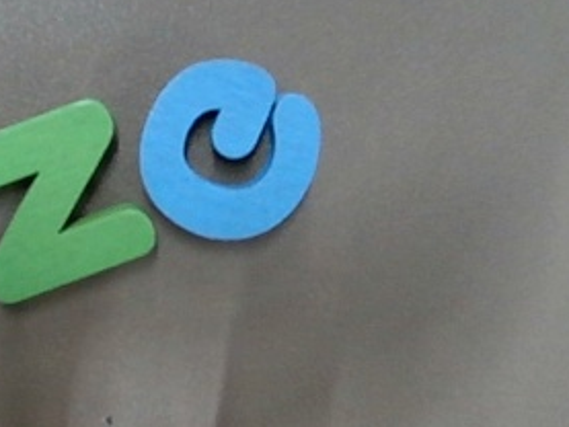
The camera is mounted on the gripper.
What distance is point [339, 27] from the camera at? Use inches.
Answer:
about 5.9 inches
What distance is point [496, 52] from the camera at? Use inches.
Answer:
about 6.1 inches
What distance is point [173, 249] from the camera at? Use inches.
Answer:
about 5.9 inches
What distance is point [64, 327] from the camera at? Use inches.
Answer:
about 5.8 inches
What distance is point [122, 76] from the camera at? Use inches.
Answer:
about 5.6 inches
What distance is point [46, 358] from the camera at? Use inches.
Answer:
about 5.8 inches
